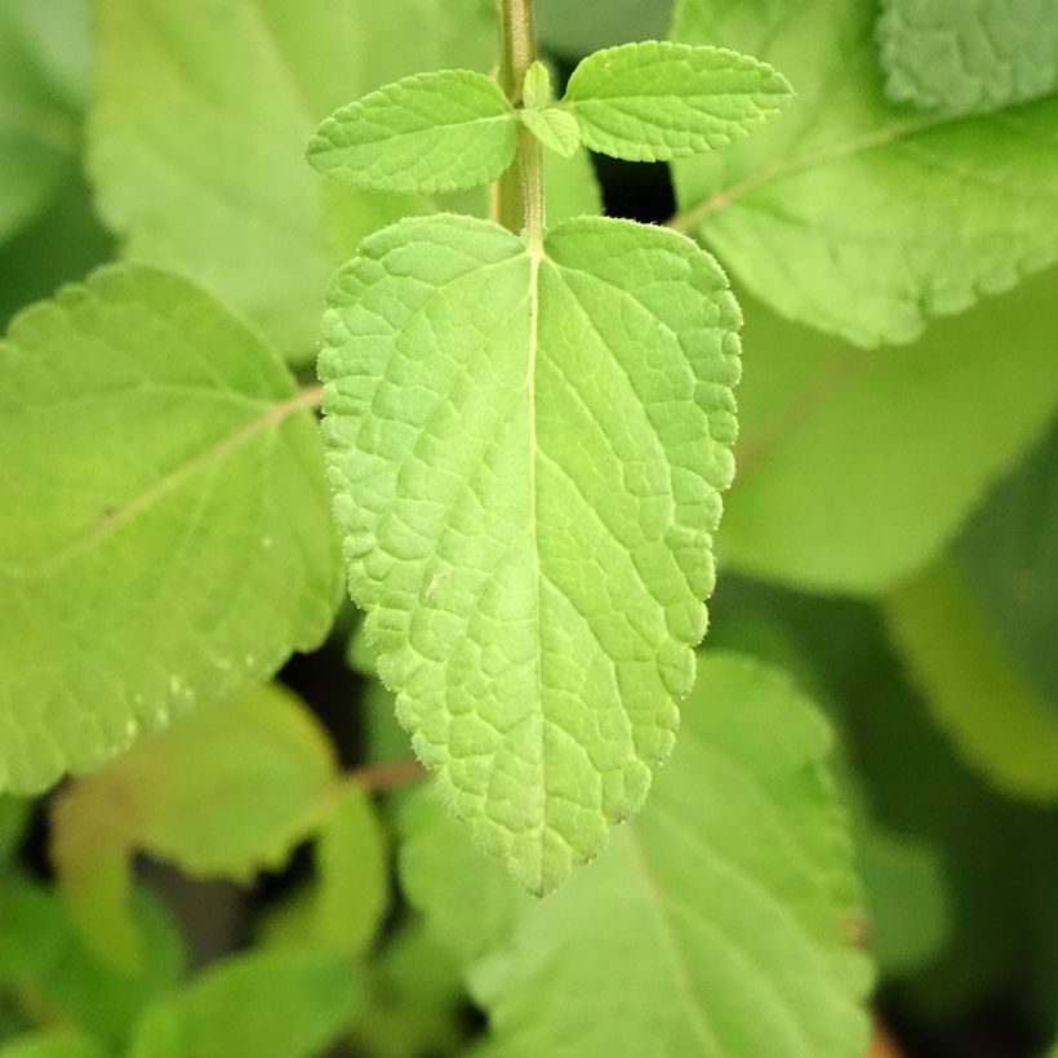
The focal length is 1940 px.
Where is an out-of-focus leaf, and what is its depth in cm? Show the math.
Pixel: (191, 808)
Endpoints: (62, 890), (318, 728)
Apparent size = sqrt((318 - 62)**2 + (890 - 728)**2) = 303 px
Actual size ~ 3.4 cm
Depth = focal length * actual size / apparent size = 1940 * 3.4 / 303 = 21.8 cm
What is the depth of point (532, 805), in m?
0.14
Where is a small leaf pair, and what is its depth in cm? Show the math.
Pixel: (591, 115)
Endpoints: (309, 150), (785, 84)
Apparent size = sqrt((785 - 309)**2 + (150 - 84)**2) = 481 px
Actual size ~ 3.5 cm
Depth = focal length * actual size / apparent size = 1940 * 3.5 / 481 = 14.1 cm
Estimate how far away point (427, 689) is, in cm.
13.7
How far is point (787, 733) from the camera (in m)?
0.18
